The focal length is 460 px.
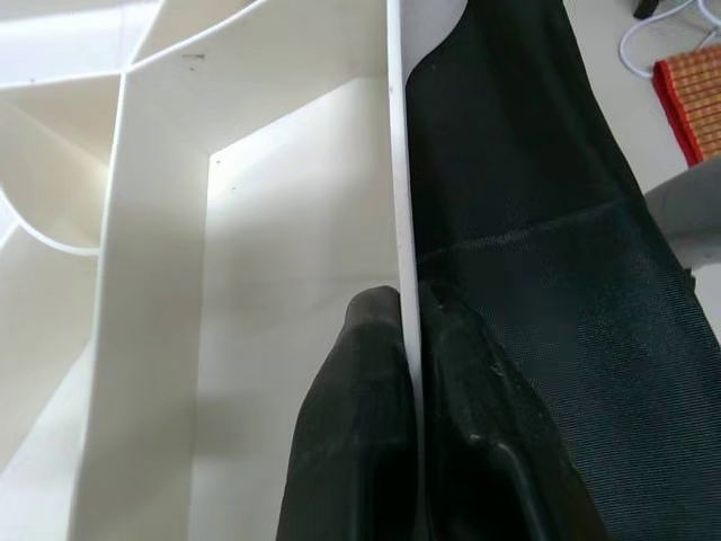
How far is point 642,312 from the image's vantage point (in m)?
0.114

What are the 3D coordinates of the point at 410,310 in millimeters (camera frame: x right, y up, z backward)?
(7, -7, -75)

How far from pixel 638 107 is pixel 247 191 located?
94.8 centimetres

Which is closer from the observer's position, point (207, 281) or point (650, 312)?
point (650, 312)

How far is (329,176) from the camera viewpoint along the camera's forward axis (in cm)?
14.7

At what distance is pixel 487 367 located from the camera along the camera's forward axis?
0.063m

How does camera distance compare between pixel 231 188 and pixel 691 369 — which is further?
pixel 231 188

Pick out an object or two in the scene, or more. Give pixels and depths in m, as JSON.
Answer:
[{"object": "red mat", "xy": [693, 97], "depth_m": 0.836}]

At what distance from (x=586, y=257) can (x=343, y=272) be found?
67 millimetres

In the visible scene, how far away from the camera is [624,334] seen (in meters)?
0.114

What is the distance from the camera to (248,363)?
0.143 metres

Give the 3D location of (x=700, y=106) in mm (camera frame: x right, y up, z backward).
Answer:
(610, 294, -831)

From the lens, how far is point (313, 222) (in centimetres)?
14.5

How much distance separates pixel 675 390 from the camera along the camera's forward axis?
0.106 metres

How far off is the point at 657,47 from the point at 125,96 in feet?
3.446

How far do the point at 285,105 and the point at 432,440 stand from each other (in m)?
0.124

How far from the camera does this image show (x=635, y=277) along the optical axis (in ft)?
0.383

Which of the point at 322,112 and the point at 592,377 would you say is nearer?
the point at 592,377
